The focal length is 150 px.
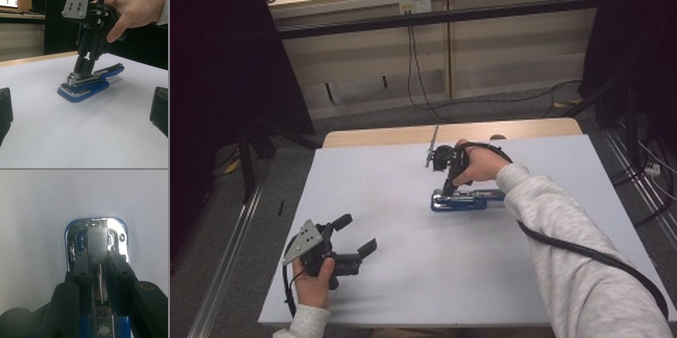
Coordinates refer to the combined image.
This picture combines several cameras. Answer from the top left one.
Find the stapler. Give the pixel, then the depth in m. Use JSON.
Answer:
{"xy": [85, 89], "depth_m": 0.320}

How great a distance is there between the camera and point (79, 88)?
313 millimetres

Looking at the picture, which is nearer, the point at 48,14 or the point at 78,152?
the point at 78,152

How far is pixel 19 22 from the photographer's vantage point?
1.308 metres

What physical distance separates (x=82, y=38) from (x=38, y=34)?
1532 mm

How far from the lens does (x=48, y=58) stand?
0.559 metres

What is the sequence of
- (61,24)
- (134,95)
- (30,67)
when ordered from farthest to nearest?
1. (61,24)
2. (30,67)
3. (134,95)

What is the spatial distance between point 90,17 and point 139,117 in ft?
0.651

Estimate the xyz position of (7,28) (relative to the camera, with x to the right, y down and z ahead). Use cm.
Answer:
(-74.1, -54.0, 138.9)

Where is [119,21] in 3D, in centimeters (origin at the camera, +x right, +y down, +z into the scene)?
(6.1, -10.9, 27.2)

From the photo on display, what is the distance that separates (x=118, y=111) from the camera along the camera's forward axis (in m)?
0.297

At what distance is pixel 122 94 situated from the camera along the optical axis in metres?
0.363

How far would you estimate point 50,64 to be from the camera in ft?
1.543

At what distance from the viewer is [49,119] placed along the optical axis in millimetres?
239

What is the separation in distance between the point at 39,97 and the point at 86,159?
153 millimetres

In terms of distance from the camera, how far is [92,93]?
331mm

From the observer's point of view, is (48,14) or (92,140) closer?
(92,140)

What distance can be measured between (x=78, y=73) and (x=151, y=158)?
18.7cm
